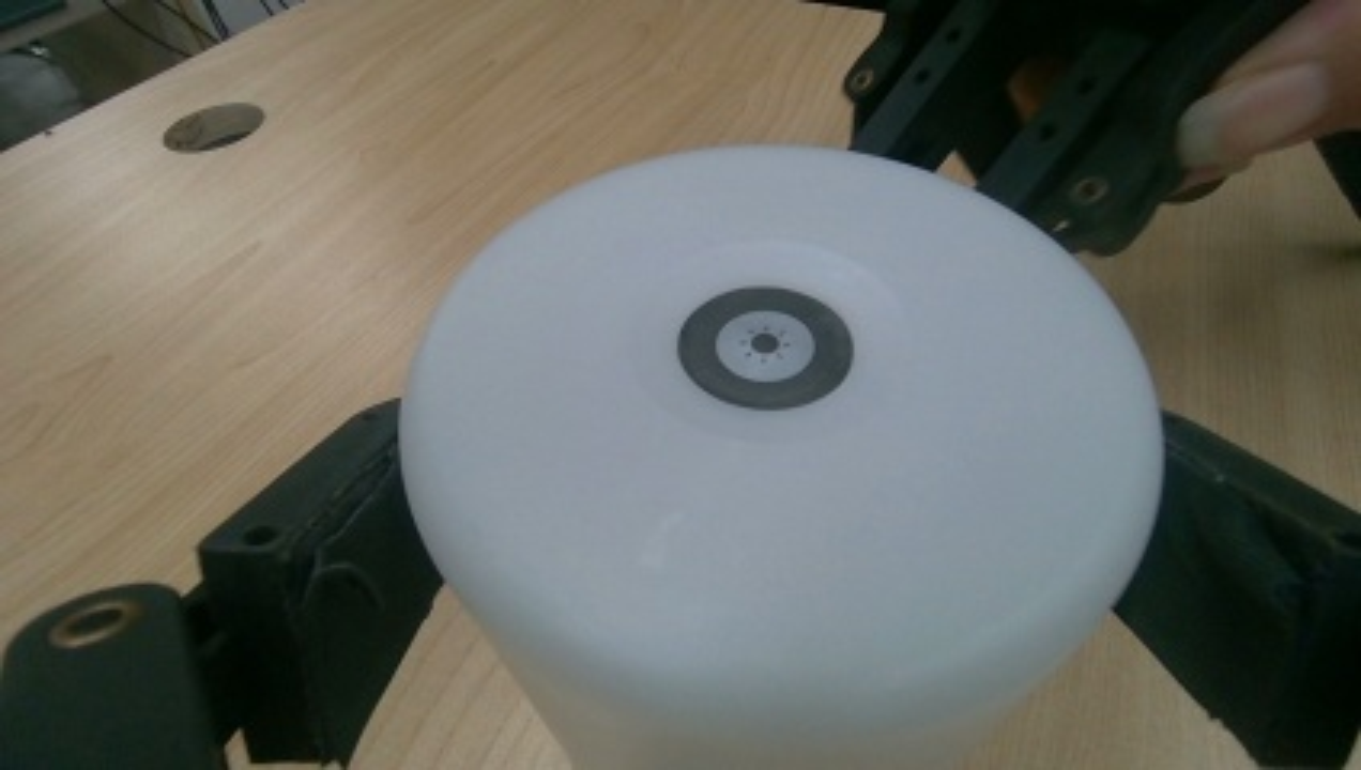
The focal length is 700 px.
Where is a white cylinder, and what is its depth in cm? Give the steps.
Pixel: (781, 441)
Edge pixels: (402, 458), (1160, 458)
Size in the image = 1160 - 402 = 758 px
True size ≈ 6.7 cm
Distance from the camera = focal length * true size / size in the image = 700 * 6.7 / 758 = 6.2 cm
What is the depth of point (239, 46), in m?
0.416
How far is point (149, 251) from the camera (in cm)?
28.8
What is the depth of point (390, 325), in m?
0.253
